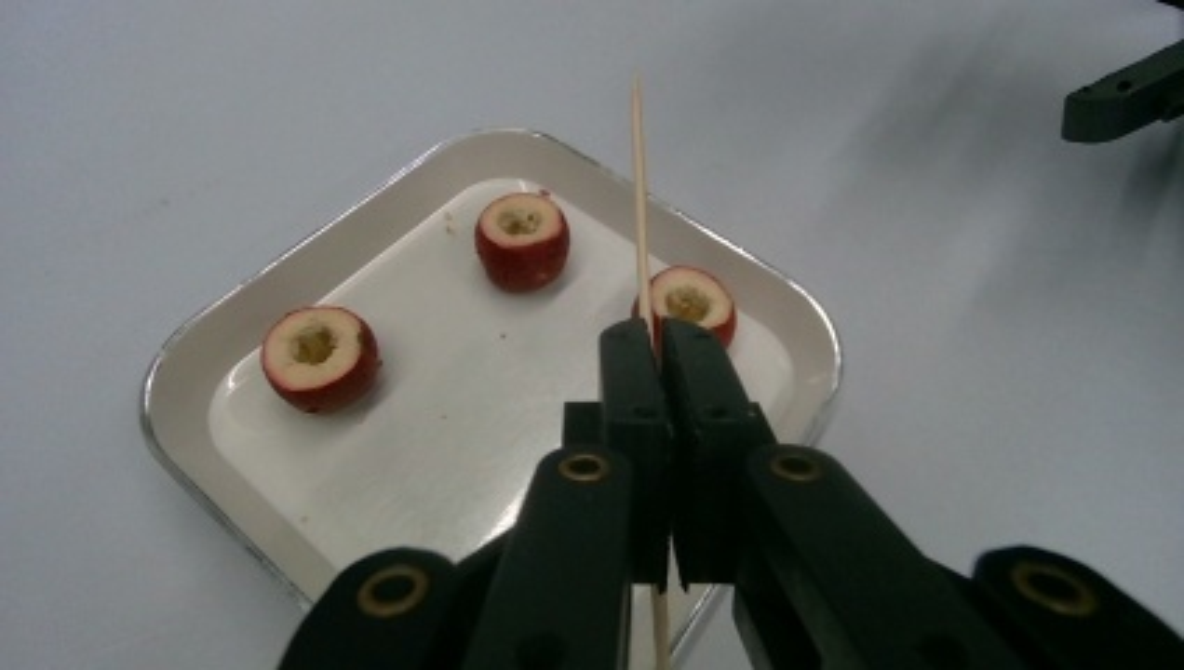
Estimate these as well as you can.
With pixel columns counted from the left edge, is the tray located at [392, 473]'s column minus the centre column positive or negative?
negative
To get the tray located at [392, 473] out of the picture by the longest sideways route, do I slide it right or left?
right
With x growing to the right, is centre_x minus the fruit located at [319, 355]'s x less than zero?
no
